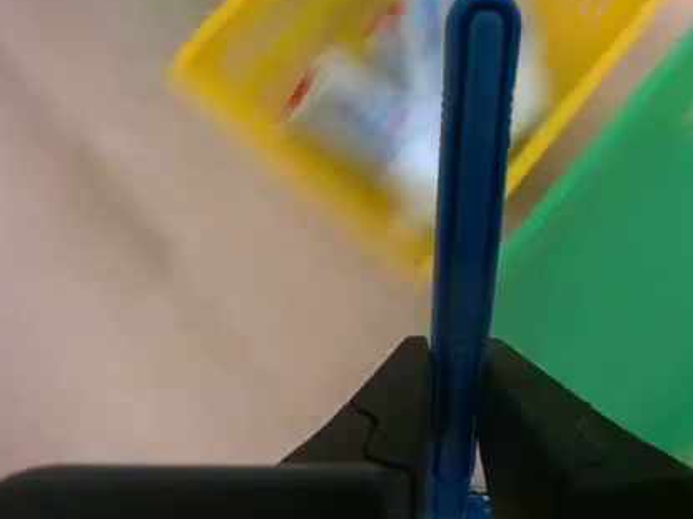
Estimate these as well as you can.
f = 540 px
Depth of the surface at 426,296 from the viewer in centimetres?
21.3 centimeters
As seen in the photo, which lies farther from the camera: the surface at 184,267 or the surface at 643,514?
The surface at 184,267
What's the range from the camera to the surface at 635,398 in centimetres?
19.1 centimeters
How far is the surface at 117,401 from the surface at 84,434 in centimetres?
1.9 centimeters
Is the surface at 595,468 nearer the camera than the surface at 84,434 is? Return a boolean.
True
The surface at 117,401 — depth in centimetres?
22.9 centimeters
